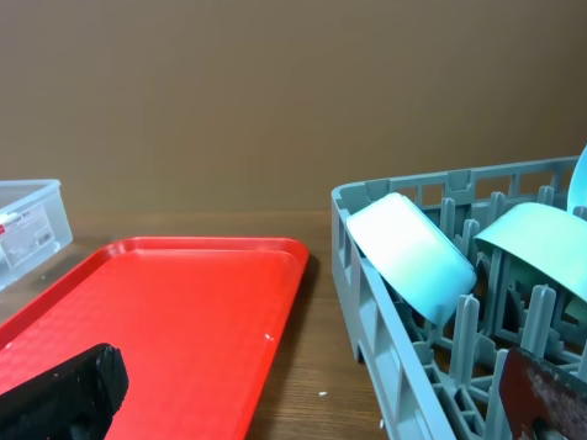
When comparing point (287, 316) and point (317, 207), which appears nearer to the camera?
point (287, 316)

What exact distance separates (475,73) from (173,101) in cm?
43.3

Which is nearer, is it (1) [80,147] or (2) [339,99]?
(2) [339,99]

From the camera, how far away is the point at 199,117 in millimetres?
615

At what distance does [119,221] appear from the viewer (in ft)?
2.254

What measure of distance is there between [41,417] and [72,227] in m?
0.699

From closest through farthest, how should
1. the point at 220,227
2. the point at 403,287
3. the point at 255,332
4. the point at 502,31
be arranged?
1. the point at 403,287
2. the point at 255,332
3. the point at 502,31
4. the point at 220,227

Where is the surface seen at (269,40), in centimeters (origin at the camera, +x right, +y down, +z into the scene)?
(-3.2, -24.7, 54.6)

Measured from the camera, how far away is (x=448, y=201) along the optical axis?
0.444m

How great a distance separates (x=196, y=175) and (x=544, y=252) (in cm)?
52.5

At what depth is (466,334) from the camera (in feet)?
0.855

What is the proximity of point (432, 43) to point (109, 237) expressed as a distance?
0.546 meters

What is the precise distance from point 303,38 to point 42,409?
21.49 inches

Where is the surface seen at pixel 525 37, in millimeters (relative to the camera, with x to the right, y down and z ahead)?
(290, -228, 482)

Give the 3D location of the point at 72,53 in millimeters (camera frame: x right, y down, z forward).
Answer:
(-333, -251, 610)

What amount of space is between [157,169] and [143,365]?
38.2 cm

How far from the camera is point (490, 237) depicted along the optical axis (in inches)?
11.78

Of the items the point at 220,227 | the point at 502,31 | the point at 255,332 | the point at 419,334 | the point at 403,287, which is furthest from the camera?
the point at 220,227

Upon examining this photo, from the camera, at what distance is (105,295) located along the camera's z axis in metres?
0.479

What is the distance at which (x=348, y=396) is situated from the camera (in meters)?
0.311

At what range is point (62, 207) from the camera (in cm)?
60.3

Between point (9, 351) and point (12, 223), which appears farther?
point (12, 223)

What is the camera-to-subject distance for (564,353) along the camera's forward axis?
0.306 meters
